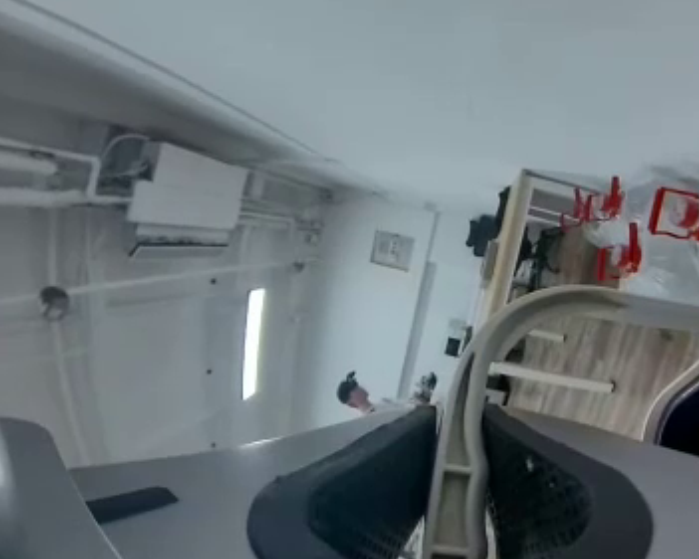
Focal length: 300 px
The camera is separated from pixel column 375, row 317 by 349 cm.
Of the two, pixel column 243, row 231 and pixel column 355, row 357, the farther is pixel column 355, row 357.
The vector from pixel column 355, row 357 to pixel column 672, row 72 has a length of 361 cm.
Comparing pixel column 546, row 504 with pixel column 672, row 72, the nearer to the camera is pixel column 546, row 504.
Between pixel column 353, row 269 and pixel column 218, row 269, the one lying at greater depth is pixel column 353, row 269.
